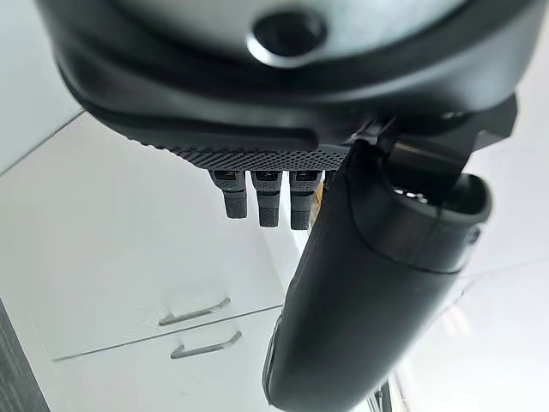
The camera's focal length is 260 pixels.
the spot at <161, 390> camera range (centimetres) = 50
nearer to lens (the spot at <174, 120> / the spot at <241, 192>) = spot at <174, 120>
the spot at <197, 368> vs the spot at <332, 174> nearer camera = spot at <332, 174>
camera range to the spot at <381, 205> (centimetres) = 5
d(the spot at <197, 368>, the spot at <241, 192>) (centimetres) = 43
measured depth of the spot at <232, 287> (centimetres) = 43
